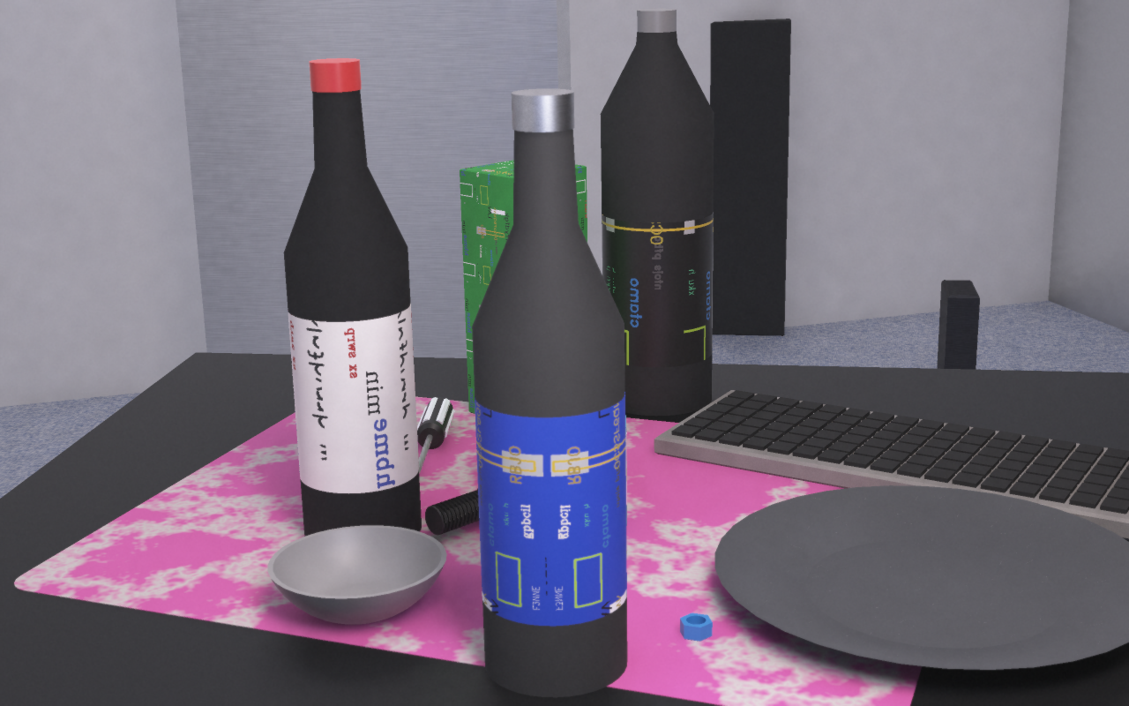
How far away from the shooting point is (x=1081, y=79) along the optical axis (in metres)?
4.25

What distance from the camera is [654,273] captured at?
1.16 metres

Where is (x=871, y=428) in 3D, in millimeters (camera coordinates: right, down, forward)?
(225, 55, 1108)

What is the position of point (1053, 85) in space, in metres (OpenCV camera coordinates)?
(1.398, -0.765, 4.324)

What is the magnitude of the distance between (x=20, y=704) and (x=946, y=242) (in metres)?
3.87

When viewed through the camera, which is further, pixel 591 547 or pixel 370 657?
pixel 370 657

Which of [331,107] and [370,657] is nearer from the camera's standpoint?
[370,657]

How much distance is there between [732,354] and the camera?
4.03 metres

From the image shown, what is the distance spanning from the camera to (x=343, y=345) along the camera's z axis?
0.91 metres

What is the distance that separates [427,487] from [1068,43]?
3.71m

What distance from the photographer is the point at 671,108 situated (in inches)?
44.66

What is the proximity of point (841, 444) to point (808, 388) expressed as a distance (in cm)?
18.6

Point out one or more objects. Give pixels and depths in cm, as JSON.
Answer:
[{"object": "nut", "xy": [696, 627], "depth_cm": 82.4}, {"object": "plate", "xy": [931, 576], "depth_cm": 89.0}]

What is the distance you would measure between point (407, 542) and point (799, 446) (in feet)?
1.02

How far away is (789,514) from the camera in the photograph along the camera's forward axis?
3.128 ft

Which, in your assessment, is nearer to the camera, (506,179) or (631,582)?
(631,582)

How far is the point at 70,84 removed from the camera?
3.57 meters

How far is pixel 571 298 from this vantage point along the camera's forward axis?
0.72 meters
